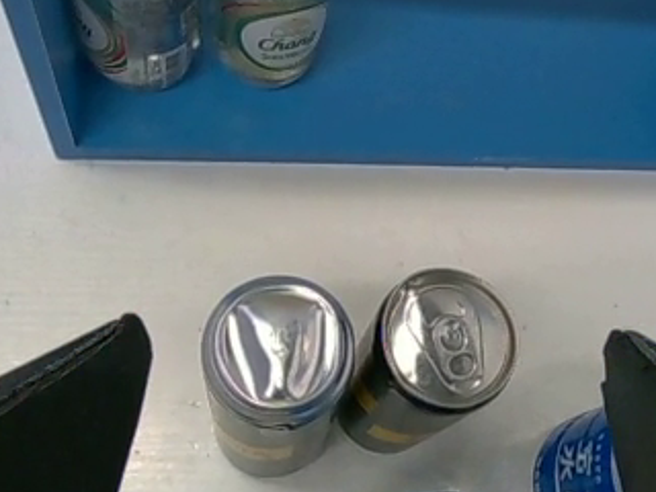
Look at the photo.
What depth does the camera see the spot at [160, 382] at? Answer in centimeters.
about 42.7 cm
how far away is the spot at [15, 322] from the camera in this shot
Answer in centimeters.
about 42.8 cm
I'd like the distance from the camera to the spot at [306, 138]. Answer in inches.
about 19.0 in
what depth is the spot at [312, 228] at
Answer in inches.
about 18.6 in
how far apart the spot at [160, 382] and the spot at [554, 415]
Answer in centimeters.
about 21.8 cm
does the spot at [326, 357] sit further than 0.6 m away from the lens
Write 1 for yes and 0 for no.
0
